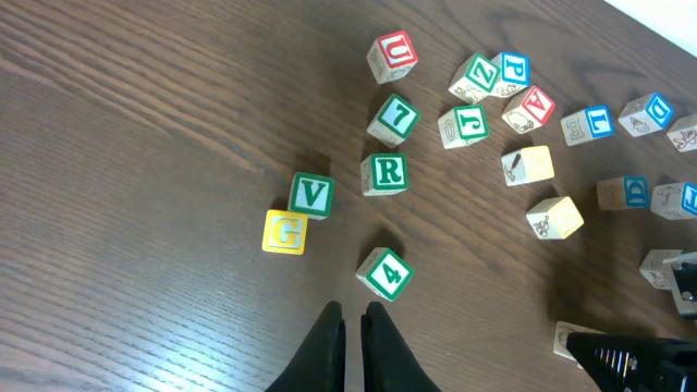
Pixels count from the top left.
teleop here, will the green-framed cube seen at (310, 197) fit between the pads at 0.01 metres open?
No.

From this photo, how wide is the yellow-faced cube seen at (286, 223)?
About 0.029 metres.

Can you tell how far the green-framed cube seen at (310, 197) is from the camera?
About 0.268 metres.

